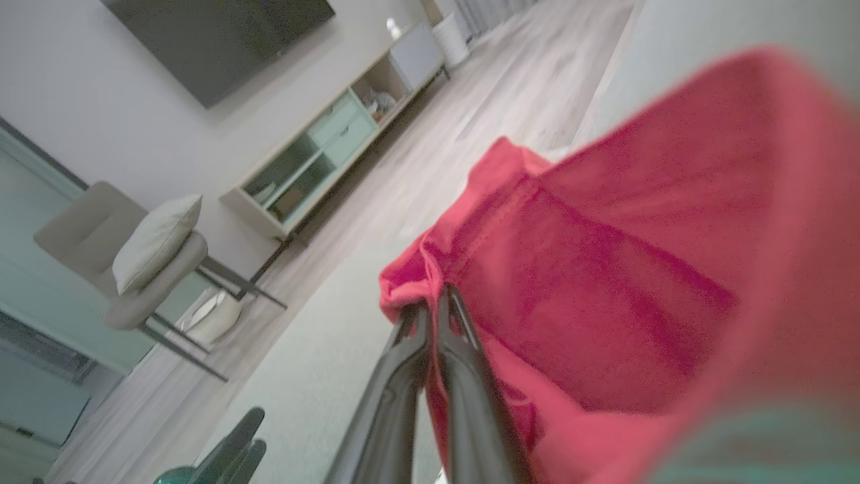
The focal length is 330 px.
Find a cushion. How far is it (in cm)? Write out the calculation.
Position in the image: (153, 244)
Edge pixels: (118, 291), (190, 195)
Apparent size = √((190 − 118)² + (291 − 195)²) = 120 px
True size ≈ 42.8 cm
Depth = focal length × true size ÷ apparent size = 330 × 42.8 ÷ 120 = 117.7 cm
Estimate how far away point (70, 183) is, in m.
1.514
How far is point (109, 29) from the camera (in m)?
1.553
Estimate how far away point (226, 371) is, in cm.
153.9
